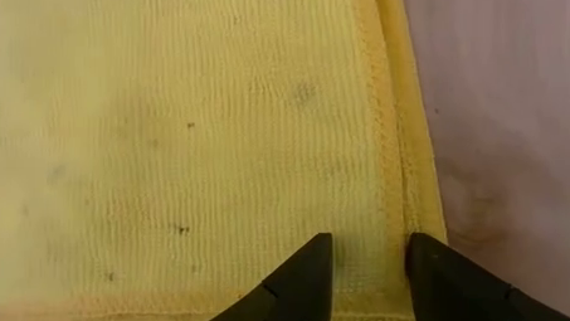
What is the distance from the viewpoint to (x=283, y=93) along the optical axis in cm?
11.5

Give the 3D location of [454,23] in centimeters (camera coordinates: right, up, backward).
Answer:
(4.5, 3.6, -10.4)

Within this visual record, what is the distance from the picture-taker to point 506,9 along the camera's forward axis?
0.329 feet

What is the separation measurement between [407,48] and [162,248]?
89mm

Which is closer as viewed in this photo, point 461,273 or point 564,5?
point 461,273

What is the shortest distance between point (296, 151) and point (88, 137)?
0.215ft

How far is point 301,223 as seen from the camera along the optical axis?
110 millimetres

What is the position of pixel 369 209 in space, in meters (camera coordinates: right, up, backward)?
(0.022, -0.013, -0.105)

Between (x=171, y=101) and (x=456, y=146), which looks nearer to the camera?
(x=456, y=146)

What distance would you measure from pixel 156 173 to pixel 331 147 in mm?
53

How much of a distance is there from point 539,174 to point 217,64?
92 millimetres

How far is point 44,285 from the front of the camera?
132 millimetres

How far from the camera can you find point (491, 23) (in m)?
0.101

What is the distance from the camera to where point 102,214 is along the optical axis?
0.419 ft

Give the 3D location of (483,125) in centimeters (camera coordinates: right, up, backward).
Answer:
(5.1, 0.9, -10.0)

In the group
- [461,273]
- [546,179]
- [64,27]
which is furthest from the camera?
[64,27]

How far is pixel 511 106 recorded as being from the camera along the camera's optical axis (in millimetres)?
98

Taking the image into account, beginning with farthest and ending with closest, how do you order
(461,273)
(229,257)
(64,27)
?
(64,27), (229,257), (461,273)

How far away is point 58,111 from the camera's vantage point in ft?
0.445

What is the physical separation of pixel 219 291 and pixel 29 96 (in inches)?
3.44

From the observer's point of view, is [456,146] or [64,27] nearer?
[456,146]

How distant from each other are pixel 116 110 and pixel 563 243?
130mm

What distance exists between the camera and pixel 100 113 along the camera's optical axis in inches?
5.17
